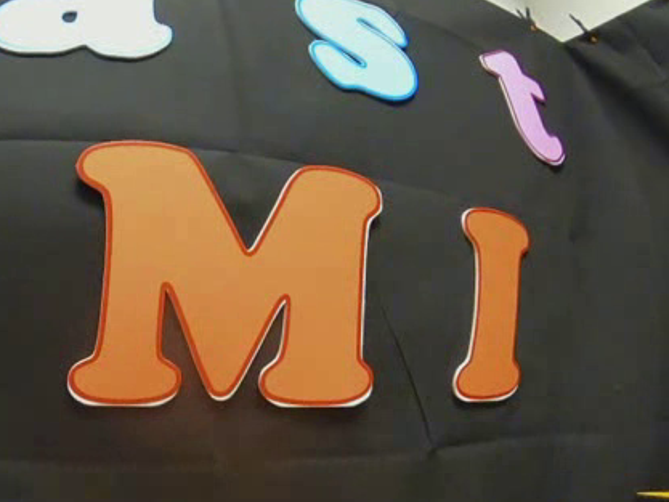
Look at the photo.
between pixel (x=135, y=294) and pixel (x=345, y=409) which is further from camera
pixel (x=345, y=409)
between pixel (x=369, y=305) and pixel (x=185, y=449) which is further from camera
pixel (x=369, y=305)
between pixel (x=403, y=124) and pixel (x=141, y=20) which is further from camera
pixel (x=403, y=124)
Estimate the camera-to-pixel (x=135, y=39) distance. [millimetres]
634
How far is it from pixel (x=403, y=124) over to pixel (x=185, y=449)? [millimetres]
623
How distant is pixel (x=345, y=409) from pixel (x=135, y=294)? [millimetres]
323
